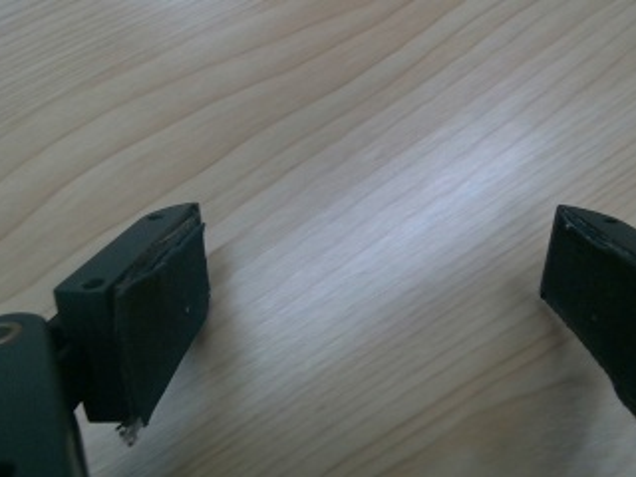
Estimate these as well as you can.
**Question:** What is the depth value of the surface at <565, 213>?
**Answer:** 3.3 inches.

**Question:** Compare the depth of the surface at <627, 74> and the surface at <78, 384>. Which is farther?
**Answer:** The surface at <627, 74>.

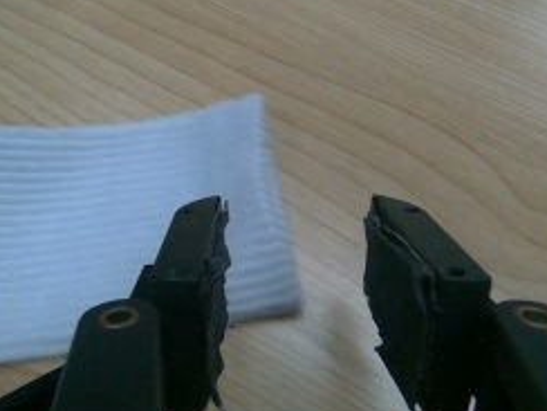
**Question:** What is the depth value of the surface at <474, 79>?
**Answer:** 6.8 inches.

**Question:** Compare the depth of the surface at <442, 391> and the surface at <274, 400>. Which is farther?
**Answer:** The surface at <274, 400>.

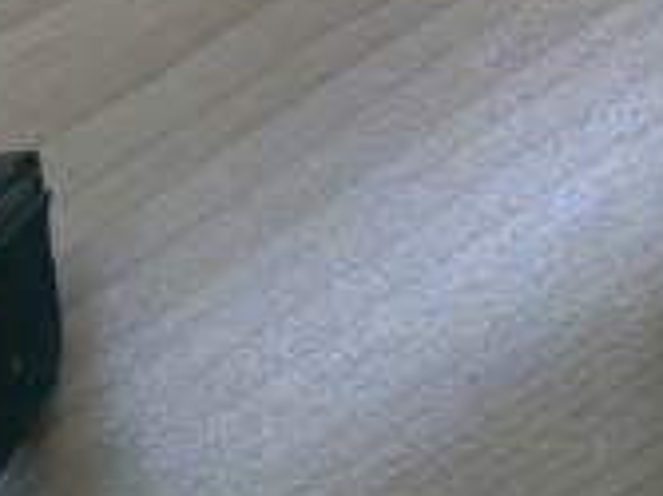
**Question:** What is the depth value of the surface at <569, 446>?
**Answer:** 3.9 inches.

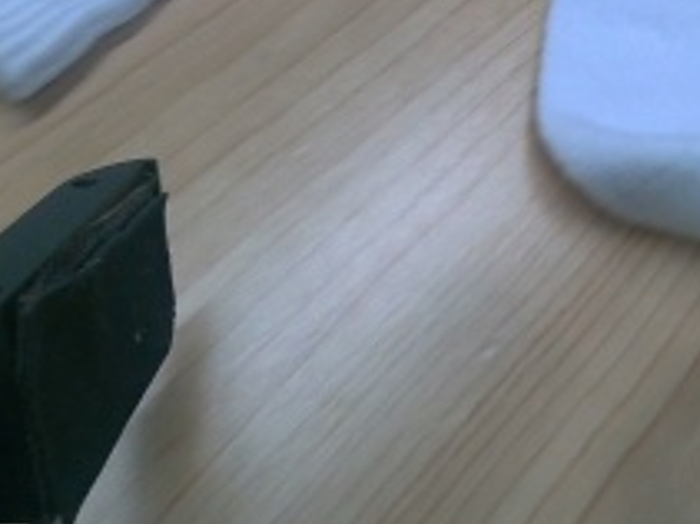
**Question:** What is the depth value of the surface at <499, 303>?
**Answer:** 4.9 inches.

